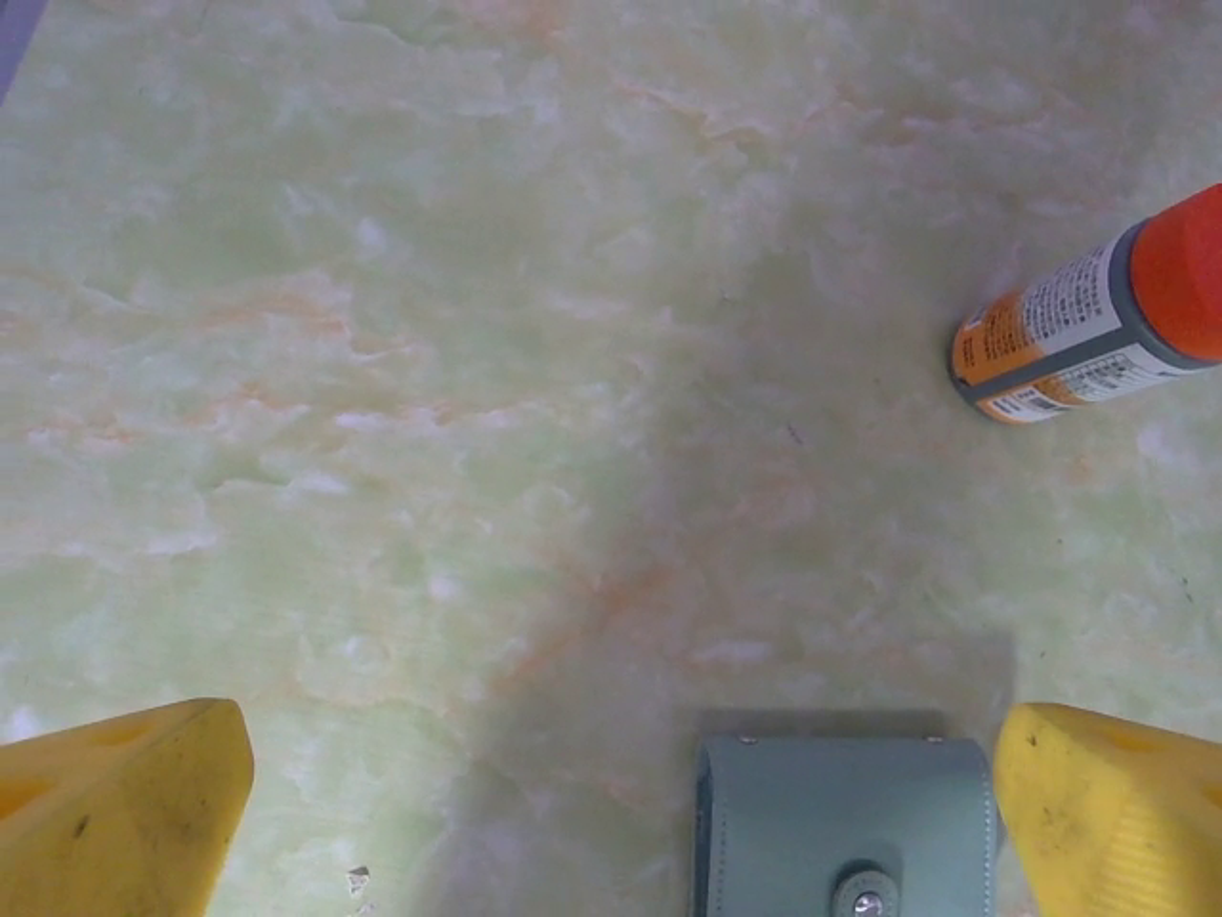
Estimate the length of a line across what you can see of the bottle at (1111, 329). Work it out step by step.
Actual size ≈ 4.6 cm
Edges: (1077, 263), (1141, 387)
Size in pixels = √((1141 − 1077)² + (387 − 263)²) = 140 px
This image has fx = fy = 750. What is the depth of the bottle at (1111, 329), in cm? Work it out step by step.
Distance = focal length × actual size ÷ size in pixels = 750 × 4.6 ÷ 140 = 24.6 cm
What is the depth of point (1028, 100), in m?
0.350
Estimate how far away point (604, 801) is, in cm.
25.9
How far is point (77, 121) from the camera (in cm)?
26.5
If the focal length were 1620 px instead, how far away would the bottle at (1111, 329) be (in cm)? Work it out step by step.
Distance = focal length × actual size ÷ size in pixels = 1620 × 4.6 ÷ 140 = 53.2 cm
